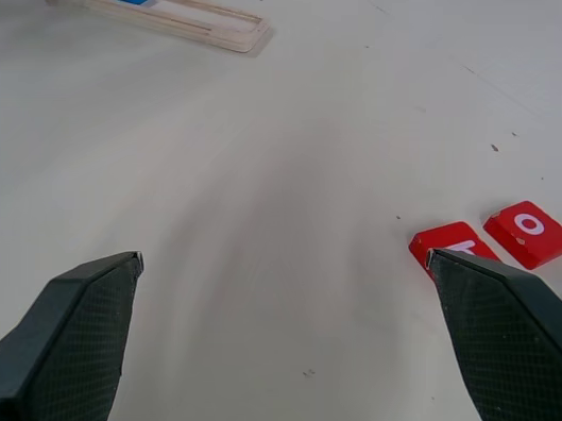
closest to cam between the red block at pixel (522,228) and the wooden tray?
red block

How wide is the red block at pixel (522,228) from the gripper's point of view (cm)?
3.1

